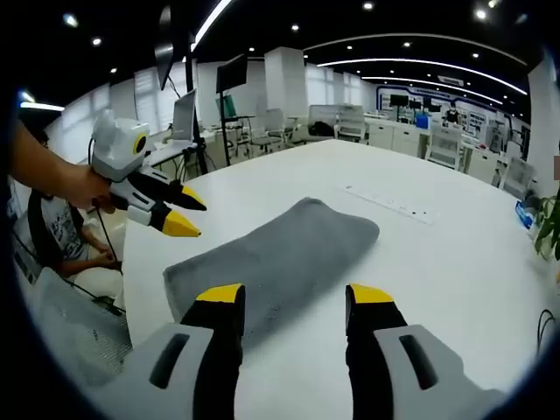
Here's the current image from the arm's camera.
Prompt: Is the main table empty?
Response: No, there are things lying on it.

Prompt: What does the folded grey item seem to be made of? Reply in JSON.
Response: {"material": "fabric"}

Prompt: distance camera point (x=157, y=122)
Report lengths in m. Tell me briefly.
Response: That's 3.268 m.

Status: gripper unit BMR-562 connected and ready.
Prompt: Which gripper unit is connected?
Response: Unit BMR-562

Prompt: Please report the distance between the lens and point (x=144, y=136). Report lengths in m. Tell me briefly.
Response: About 0.175 m.

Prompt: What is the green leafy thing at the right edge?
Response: It is a plant.

